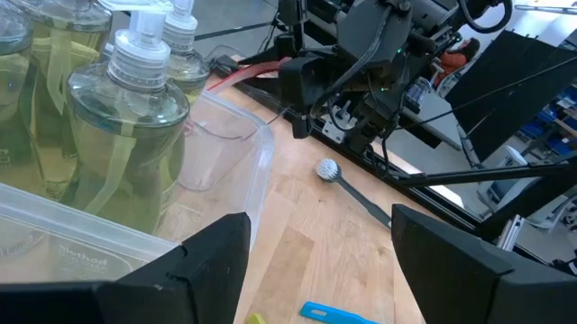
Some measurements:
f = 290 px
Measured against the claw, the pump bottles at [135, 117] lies left.
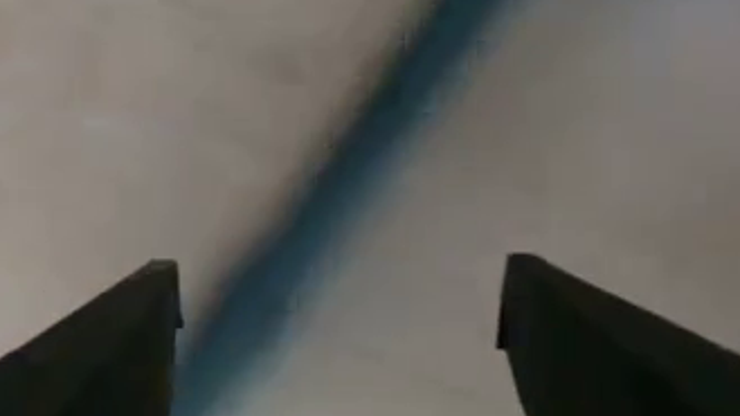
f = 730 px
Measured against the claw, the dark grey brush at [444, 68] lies right.
